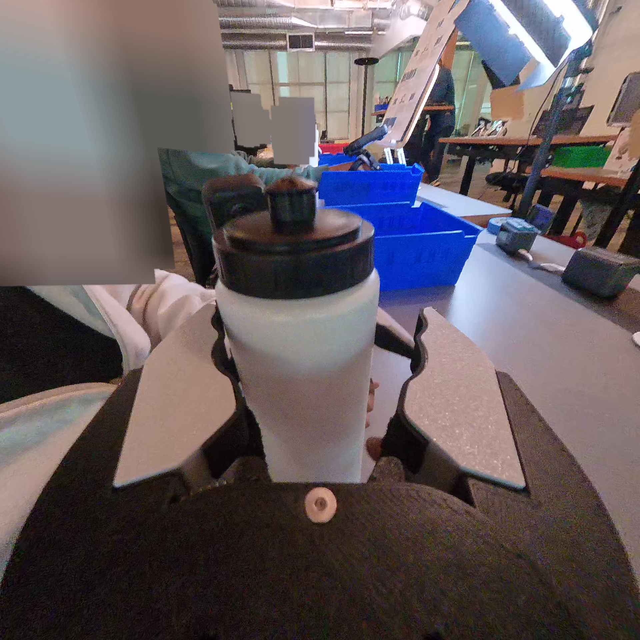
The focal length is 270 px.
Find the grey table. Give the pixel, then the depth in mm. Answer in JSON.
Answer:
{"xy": [519, 346], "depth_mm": 346}

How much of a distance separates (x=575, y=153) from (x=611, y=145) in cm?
58.9

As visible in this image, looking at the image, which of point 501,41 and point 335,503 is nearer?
point 335,503

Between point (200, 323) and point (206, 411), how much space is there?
4.5cm

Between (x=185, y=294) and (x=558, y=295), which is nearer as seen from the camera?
(x=185, y=294)

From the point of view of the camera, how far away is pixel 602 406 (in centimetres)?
27.0

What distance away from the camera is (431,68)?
839 millimetres

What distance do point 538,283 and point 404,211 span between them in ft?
0.952

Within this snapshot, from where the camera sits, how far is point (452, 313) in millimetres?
411

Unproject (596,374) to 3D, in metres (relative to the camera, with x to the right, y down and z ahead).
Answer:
(0.313, 0.061, 0.305)

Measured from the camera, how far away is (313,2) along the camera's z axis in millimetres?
4550

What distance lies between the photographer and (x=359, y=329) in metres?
0.108

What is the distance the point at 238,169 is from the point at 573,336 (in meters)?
0.906

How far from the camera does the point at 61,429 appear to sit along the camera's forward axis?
0.515 feet

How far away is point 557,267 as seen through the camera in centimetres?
50.4

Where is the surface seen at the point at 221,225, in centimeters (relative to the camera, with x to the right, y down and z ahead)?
(-7.1, -6.8, 19.4)

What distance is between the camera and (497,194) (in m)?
3.502

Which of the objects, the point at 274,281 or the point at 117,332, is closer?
the point at 274,281
